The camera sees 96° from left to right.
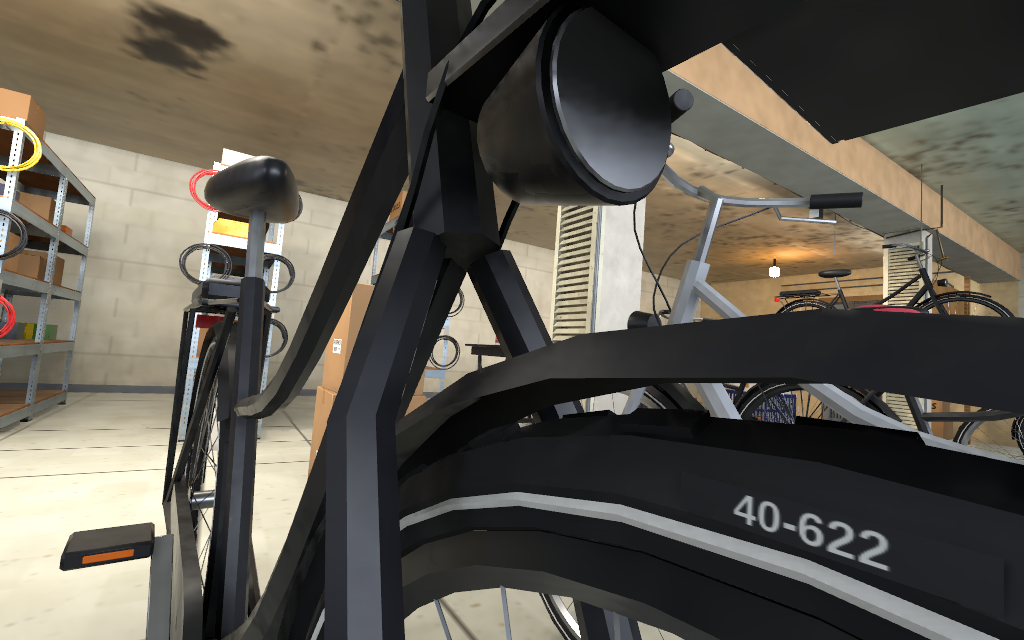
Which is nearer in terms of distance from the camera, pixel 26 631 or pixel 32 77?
pixel 26 631

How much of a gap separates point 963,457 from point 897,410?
222.99 inches

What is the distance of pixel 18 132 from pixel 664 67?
12.592 ft

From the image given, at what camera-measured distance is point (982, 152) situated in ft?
12.063

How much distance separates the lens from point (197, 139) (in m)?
4.563

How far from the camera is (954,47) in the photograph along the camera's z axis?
0.579 ft

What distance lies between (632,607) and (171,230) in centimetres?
645.4

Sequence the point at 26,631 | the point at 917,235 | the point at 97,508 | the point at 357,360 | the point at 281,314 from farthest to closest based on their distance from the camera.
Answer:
1. the point at 281,314
2. the point at 917,235
3. the point at 97,508
4. the point at 26,631
5. the point at 357,360

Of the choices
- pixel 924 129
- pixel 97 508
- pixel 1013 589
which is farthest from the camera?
pixel 924 129

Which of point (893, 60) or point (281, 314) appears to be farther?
point (281, 314)

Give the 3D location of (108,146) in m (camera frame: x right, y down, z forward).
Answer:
(-4.295, -1.847, 4.907)

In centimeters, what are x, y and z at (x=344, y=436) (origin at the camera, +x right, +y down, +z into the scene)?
(-5.9, 4.1, 16.1)

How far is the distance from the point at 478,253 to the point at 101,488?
261.4cm

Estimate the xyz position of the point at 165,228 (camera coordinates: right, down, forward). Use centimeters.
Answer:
(-387.4, -102.3, 515.4)

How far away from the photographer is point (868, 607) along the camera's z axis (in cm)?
7.6

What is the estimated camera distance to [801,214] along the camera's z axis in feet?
17.676

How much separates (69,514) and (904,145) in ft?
18.229

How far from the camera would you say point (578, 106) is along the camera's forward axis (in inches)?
5.74

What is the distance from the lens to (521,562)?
0.157 metres

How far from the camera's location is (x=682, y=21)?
0.504 ft

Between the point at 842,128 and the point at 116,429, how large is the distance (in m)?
4.195

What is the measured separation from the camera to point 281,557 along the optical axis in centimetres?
35.4

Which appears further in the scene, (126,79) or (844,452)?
(126,79)
